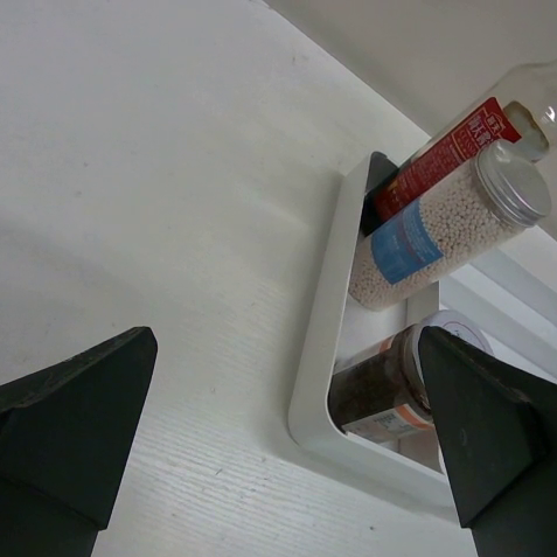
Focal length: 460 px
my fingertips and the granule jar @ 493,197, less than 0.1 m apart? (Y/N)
N

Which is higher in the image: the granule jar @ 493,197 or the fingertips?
the granule jar @ 493,197

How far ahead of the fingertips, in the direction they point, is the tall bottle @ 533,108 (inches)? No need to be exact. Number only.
8

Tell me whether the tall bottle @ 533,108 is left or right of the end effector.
right

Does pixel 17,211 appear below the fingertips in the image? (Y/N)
N

